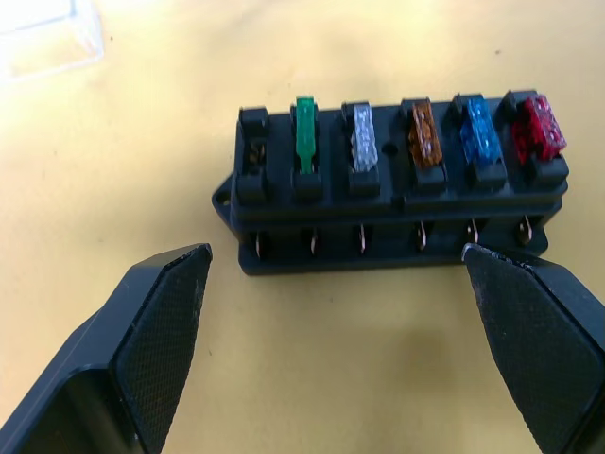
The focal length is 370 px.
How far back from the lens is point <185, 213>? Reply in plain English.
That's 13.2 cm.

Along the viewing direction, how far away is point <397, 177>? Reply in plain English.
About 10.3 cm.

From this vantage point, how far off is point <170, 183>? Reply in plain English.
It's roughly 13.8 cm from the lens.

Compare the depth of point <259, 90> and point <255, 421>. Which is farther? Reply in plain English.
I'd go with point <259, 90>.

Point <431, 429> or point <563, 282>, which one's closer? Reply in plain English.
Pretty sure it's point <563, 282>.

